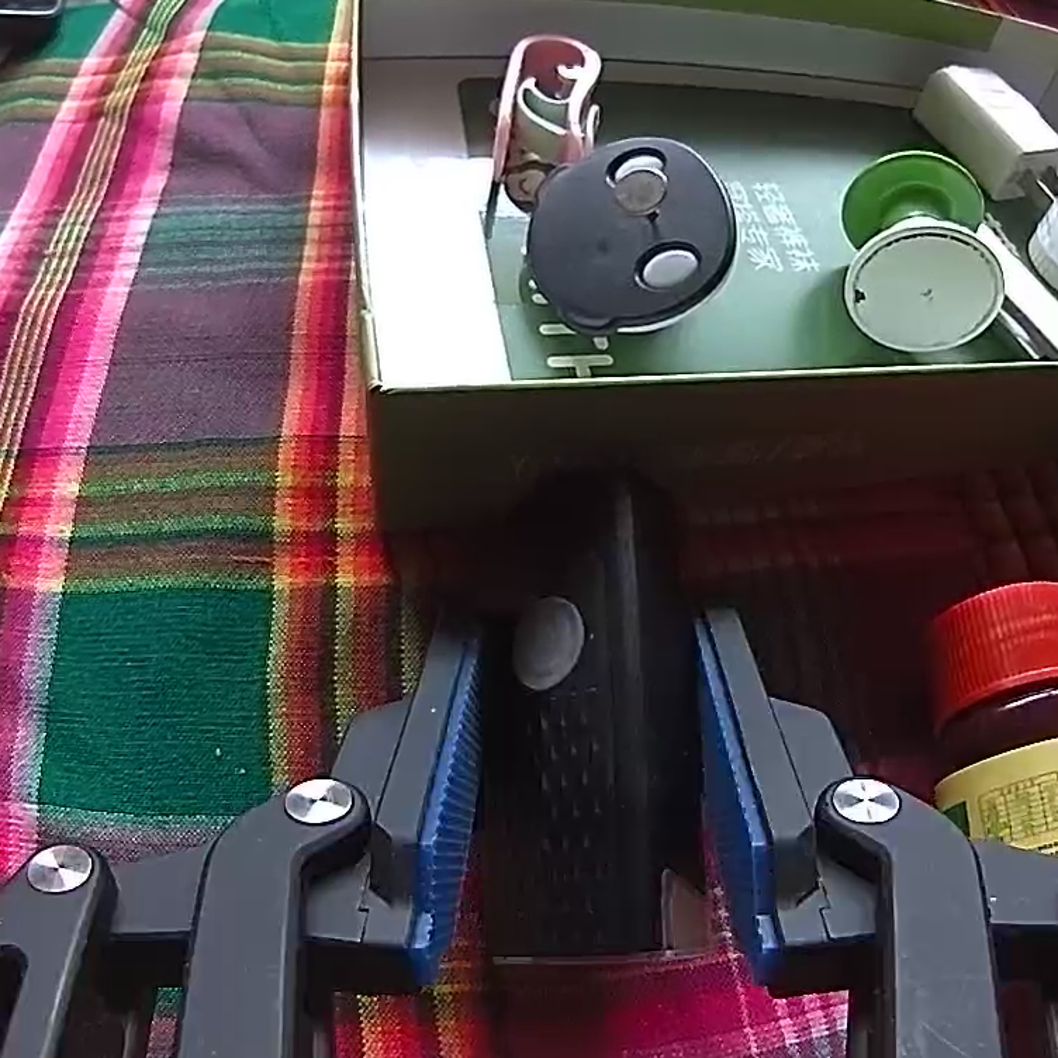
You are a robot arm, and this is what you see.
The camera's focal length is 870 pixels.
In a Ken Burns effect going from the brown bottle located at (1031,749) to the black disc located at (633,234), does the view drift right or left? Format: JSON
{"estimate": "left"}

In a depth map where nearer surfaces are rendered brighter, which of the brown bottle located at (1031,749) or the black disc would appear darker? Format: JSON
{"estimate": "the black disc"}

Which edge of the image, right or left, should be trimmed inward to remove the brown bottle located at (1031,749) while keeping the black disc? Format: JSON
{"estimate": "right"}

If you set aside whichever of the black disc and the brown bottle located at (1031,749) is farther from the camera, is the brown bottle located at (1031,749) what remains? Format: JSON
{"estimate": "yes"}

